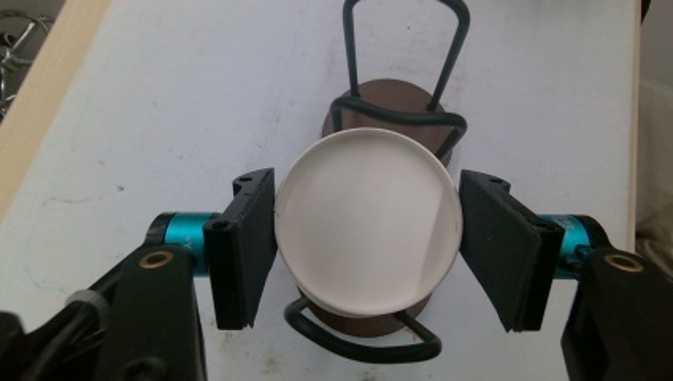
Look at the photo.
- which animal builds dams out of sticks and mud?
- a beaver
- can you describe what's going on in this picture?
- a gripper with two black jaws is closed around a round, pale object, seen from above. below it is a brown round base with dark bent wire or rod parts, all on a scuffed white tabletop. the table has a light wood-coloured edge, and there's some clutter in the background.
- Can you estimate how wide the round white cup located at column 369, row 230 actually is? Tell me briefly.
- Somewhere near 5.5 centimeters.
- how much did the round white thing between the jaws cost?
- i can't tell its price from the photo.
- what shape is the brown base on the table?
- it looks round, like a flat disc.
